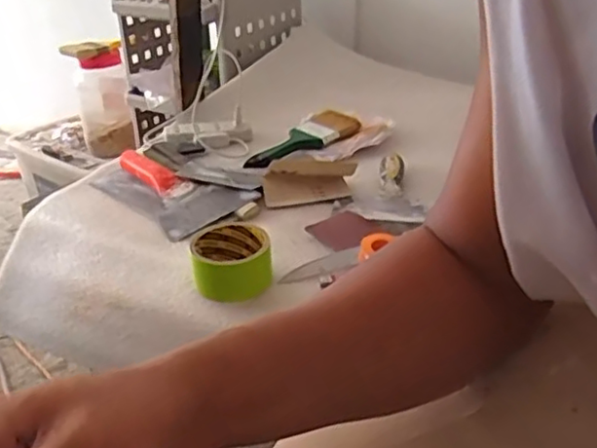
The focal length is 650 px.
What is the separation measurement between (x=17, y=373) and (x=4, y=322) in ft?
1.722

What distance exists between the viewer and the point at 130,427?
26.3 cm

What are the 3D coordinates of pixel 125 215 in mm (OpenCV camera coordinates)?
(-234, -11, 861)

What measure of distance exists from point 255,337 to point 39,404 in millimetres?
118

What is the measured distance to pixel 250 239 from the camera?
733 mm

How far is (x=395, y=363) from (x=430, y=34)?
1354 millimetres

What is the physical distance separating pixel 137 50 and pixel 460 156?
1.281 meters

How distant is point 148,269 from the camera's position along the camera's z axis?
748 mm

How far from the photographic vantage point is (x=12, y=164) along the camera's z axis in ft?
7.801

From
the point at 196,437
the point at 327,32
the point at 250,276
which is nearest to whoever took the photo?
the point at 196,437

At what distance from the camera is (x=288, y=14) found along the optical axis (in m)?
1.454

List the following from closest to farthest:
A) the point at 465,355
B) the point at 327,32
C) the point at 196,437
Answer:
the point at 196,437 < the point at 465,355 < the point at 327,32

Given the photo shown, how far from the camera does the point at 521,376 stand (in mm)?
437

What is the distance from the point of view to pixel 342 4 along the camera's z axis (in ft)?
5.069

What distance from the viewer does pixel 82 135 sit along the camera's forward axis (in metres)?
1.795

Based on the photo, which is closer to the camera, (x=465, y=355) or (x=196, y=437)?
(x=196, y=437)

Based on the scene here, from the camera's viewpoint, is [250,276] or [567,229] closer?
[567,229]

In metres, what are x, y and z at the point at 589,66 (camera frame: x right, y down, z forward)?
(0.129, -0.070, 0.295)

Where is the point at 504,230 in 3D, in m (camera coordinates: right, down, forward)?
(0.114, 0.004, 0.366)

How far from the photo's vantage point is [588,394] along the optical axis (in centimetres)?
42.2

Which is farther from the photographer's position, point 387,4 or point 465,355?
point 387,4

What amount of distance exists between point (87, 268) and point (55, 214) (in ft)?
0.426

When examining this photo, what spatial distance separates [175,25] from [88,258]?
469 mm
